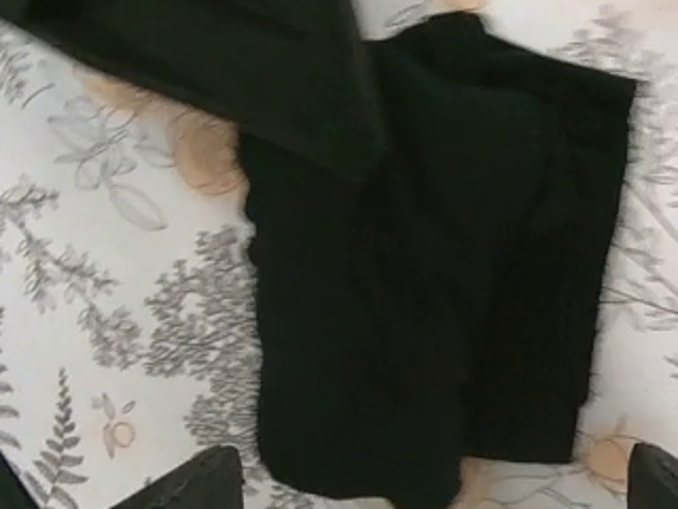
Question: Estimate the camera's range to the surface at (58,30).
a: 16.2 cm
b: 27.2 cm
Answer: a

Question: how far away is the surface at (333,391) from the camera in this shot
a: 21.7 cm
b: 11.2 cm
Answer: a

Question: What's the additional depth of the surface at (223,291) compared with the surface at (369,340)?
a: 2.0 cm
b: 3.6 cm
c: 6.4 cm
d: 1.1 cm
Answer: b

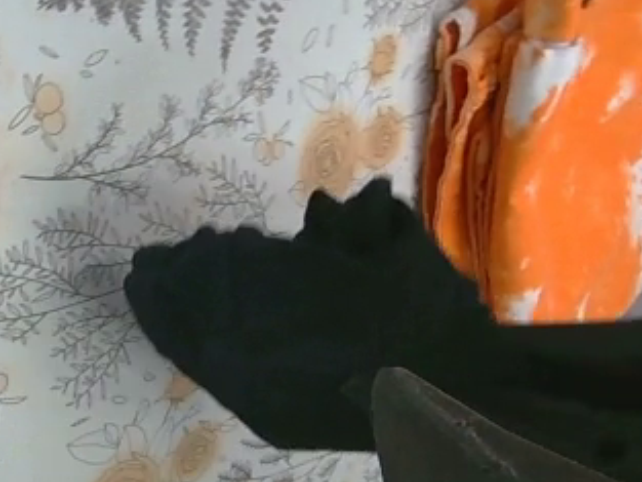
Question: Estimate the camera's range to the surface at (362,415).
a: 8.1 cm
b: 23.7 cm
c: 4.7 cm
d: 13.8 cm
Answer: b

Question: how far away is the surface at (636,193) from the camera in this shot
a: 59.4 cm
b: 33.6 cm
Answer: a

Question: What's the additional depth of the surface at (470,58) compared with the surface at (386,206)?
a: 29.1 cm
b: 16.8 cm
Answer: b

